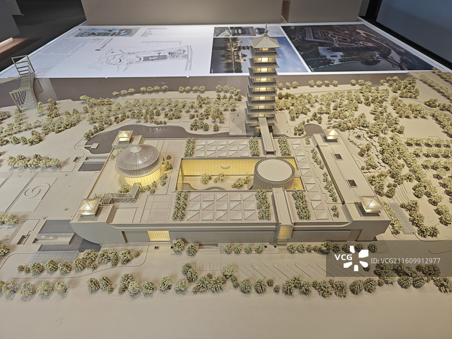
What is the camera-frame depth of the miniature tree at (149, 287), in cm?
84.4
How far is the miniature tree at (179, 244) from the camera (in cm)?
91.9
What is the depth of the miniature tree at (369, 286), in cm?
84.5
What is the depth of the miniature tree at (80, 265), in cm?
86.6
